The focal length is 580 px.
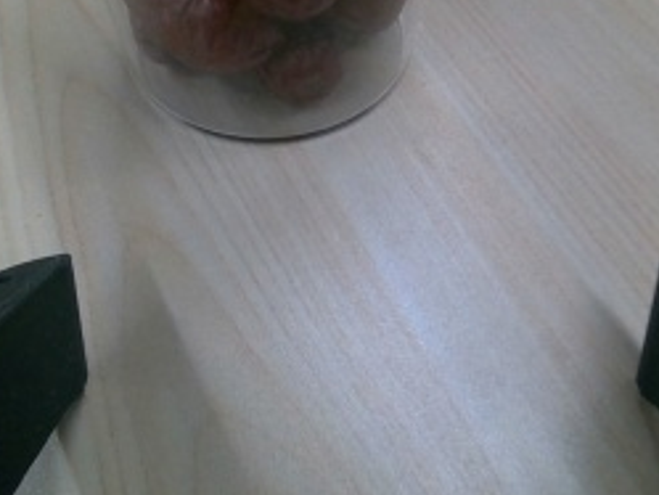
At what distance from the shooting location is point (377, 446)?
0.302ft

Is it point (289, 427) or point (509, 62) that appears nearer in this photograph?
point (289, 427)

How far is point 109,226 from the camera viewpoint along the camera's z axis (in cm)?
10.8

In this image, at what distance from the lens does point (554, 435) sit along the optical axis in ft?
0.308

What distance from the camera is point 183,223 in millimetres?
109

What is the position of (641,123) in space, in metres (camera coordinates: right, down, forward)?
(0.066, -0.026, 0.123)

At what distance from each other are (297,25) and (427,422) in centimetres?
7.1

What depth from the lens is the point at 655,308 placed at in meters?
0.084

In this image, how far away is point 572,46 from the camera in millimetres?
132

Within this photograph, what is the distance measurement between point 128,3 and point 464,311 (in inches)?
3.20

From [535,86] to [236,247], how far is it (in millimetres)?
74

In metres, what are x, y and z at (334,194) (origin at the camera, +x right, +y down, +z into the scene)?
(0.001, -0.010, 0.113)

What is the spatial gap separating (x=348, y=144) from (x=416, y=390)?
0.051 m

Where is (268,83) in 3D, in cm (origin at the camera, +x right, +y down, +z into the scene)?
(-1.2, -3.1, 10.8)

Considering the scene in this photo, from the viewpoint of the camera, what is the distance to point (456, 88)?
0.412 ft

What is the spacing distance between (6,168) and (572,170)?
4.48 inches

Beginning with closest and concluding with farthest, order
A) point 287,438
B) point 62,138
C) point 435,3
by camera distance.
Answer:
point 287,438, point 62,138, point 435,3

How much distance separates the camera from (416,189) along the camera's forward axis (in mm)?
114

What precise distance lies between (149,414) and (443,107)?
0.084 meters

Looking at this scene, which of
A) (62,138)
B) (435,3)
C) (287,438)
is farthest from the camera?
(435,3)

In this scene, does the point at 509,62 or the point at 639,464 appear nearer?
the point at 639,464

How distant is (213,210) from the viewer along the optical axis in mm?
110

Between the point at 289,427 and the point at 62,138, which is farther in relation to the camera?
the point at 62,138
